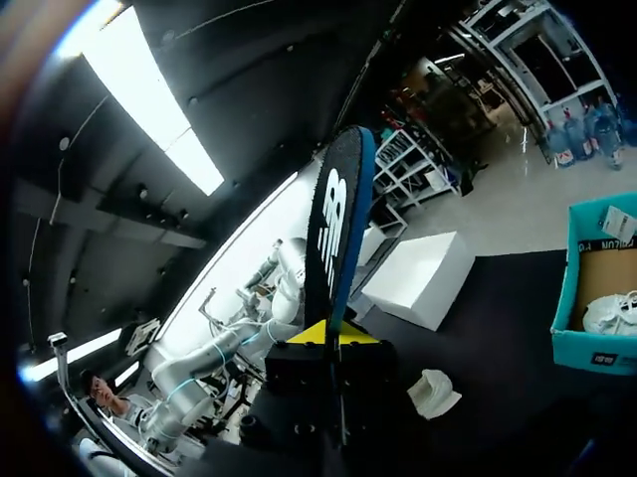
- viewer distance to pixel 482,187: 92.8in
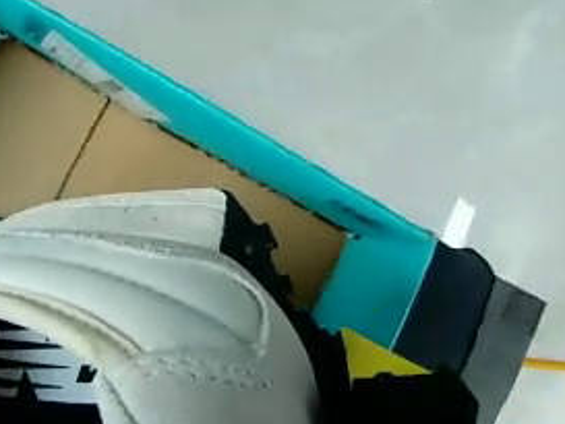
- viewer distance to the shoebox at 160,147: 14.7in
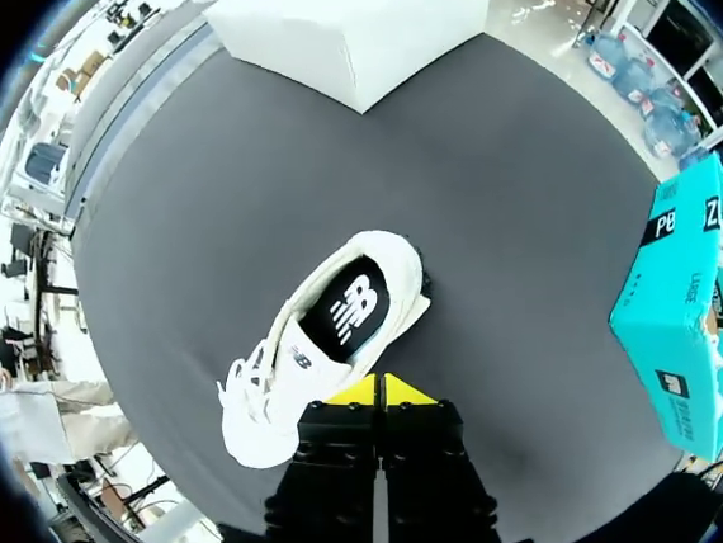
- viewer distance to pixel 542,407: 8.7in
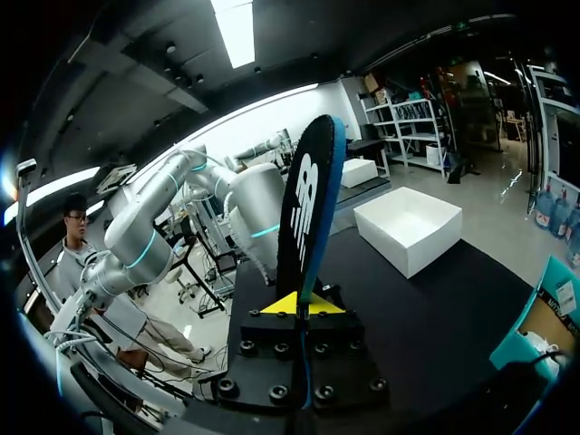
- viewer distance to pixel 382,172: 147.2in
